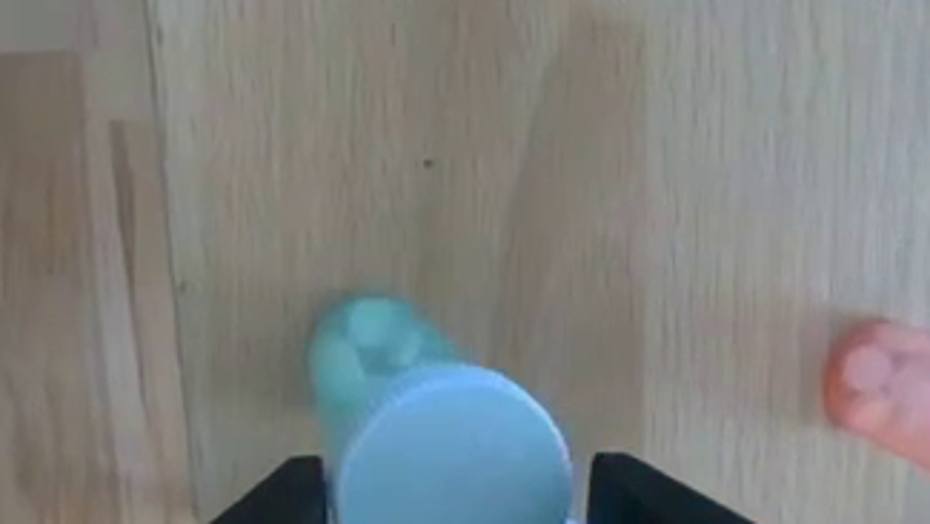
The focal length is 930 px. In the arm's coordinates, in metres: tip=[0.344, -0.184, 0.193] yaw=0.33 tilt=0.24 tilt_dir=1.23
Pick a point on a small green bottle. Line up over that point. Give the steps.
Small green bottle: at (367, 347)
Where the gripper would land: (474, 491)
Error right in the picture ≈ -0.008 m
Error up in the picture ≈ 0.009 m
Picture right, in the arm's axes = (cos(yaw), sin(yaw)) = (cos(0.33), sin(0.33)) = (0.946, 0.324)
Picture up, in the arm's axes = (-sin(yaw), cos(yaw)) = (-0.324, 0.946)
Move = error right × picture right + error up × picture up = -0.008 × (0.946, 0.324) + 0.009 × (-0.324, 0.946) = (-0.010, 0.006) m
New position = tip + move = (0.344, -0.184) + (-0.010, 0.006) = (0.334, -0.178) m
Distance to move = √((-0.010)² + 0.006²) = 0.012 m
Lined up already (within 0.02 m)? 0.012 < 0.02, so yes
